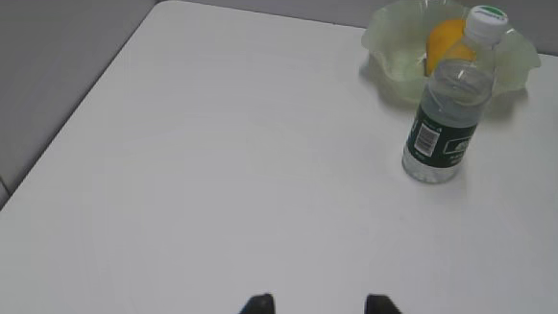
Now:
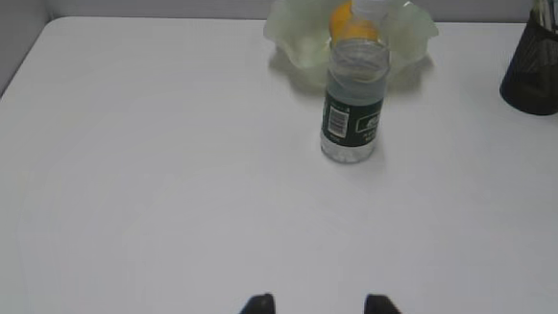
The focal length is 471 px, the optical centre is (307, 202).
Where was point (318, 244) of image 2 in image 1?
[387, 259]
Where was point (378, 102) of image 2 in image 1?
[472, 126]
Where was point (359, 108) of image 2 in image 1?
[452, 129]
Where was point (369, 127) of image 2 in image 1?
[457, 150]
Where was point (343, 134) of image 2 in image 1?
[429, 153]
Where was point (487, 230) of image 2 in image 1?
out of view
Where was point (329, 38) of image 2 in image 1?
[424, 55]
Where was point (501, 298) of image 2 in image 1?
out of view
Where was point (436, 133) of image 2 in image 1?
[523, 167]
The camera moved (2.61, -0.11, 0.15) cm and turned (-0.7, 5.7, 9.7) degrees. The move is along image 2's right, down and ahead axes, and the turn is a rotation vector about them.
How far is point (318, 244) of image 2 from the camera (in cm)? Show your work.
Same point in image 1: (387, 259)
Lens distortion: small
Corrected for the turn = (387, 259) rotated by (0.7, -5.7, -9.7) degrees = (347, 242)
Disparity in x = 347 - 318 = 29 px
Pixels from centre = 347 - 307 = 40 px
Depth = (focal length * move right - pixels from centre * move ahead) / disparity = (471 * 2.61 - 40 * 0.15) / 29 = (1229.31 - 6) / 29 = 1223.31 / 29 = 42.2 cm
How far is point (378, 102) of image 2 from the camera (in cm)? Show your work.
Same point in image 1: (472, 126)
Lens distortion: small
Corrected for the turn = (472, 126) rotated by (0.7, -5.7, -9.7) degrees = (406, 100)
Disparity in x = 406 - 378 = 28 px
Pixels from centre = 406 - 307 = 99 px
Depth = (focal length * move right - pixels from centre * move ahead) / disparity = (471 * 2.61 - 99 * 0.15) / 28 = (1229.31 - 14.85) / 28 = 1214.46 / 28 = 43.4 cm
